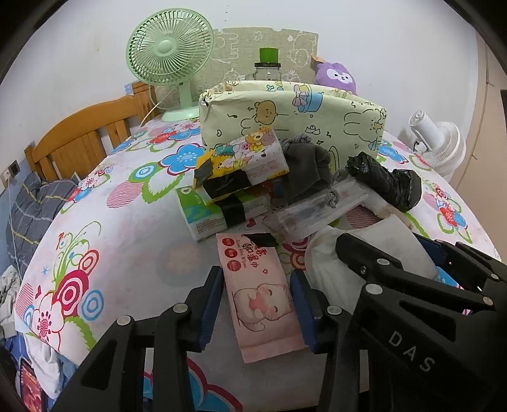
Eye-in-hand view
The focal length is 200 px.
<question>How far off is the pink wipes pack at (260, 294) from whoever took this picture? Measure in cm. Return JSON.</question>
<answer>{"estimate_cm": 11.0}</answer>
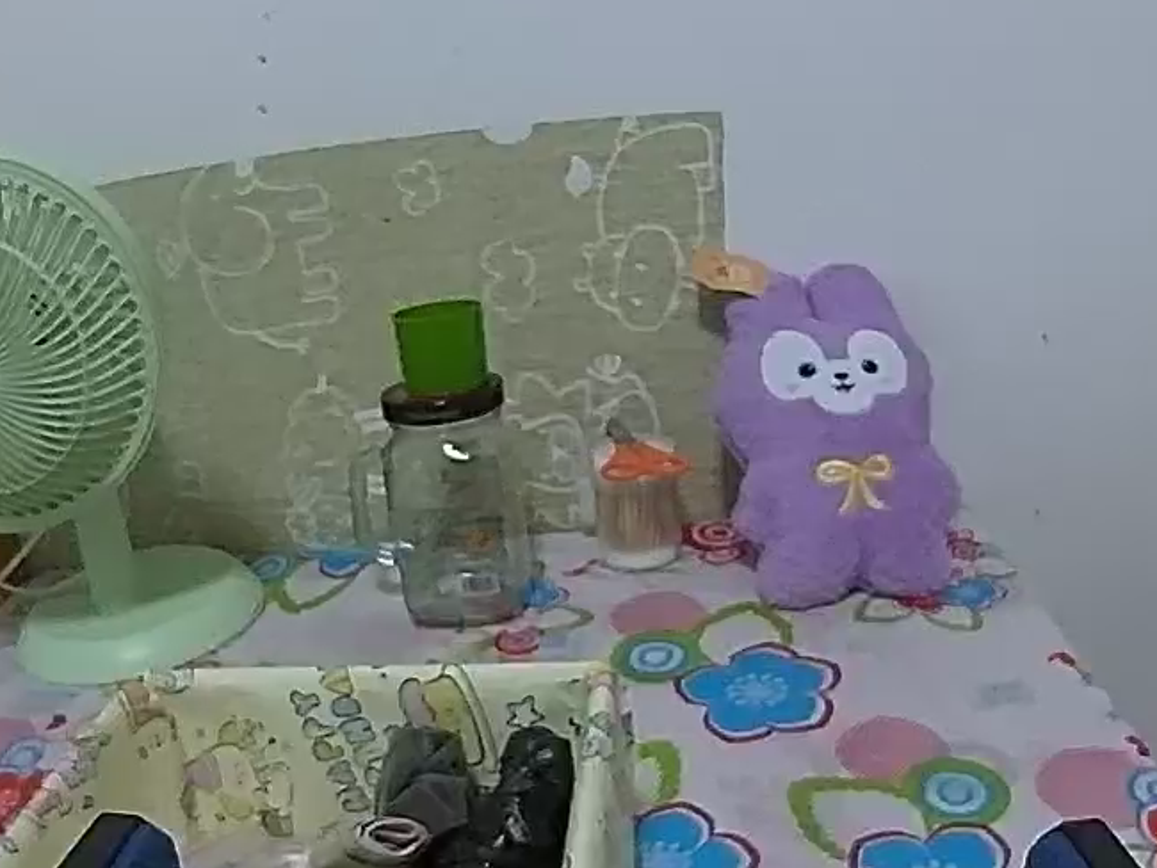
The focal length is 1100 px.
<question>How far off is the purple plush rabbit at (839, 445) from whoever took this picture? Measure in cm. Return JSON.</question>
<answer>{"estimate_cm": 63.6}</answer>
